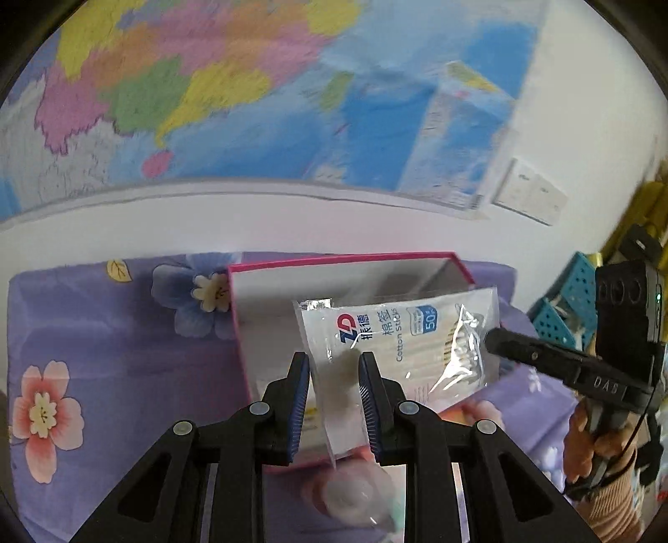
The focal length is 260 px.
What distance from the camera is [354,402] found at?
0.422 feet

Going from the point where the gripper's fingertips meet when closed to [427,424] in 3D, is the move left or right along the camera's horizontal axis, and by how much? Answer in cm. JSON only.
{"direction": "right", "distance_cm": 2.9}

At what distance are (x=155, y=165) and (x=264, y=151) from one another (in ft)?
0.378

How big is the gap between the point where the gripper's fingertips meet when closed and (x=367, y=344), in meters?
0.022

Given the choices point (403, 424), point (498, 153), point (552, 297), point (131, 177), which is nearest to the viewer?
point (403, 424)

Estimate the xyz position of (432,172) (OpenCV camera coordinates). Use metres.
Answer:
(0.121, -0.146, 0.279)

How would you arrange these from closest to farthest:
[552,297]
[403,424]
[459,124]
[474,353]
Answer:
[403,424]
[474,353]
[459,124]
[552,297]

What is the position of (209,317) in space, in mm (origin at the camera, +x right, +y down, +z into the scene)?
(-158, 34, 300)

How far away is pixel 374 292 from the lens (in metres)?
0.319

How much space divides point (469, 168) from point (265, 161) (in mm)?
257

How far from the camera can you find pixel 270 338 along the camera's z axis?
10.81 inches

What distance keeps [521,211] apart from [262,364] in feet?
1.559

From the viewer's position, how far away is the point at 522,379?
0.321 metres

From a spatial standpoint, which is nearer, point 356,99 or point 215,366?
point 356,99

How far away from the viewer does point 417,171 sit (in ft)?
0.903

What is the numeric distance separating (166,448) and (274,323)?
0.771ft

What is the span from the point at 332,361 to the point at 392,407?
56 millimetres

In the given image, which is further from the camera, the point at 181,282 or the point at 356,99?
the point at 181,282

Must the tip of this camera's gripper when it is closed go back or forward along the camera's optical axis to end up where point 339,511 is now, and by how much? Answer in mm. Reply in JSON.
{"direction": "back", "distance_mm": 30}

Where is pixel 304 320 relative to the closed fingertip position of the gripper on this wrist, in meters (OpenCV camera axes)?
(-0.015, -0.019, 0.002)

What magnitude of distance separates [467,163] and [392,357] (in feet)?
0.920

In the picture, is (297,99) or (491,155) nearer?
(297,99)

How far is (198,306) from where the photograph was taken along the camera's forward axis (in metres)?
0.287

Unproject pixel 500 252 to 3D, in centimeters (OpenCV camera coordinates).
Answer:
(32.6, -7.5, 42.9)

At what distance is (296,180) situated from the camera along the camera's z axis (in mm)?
252

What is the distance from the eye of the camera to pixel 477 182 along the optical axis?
0.302 meters

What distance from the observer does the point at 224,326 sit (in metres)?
0.294
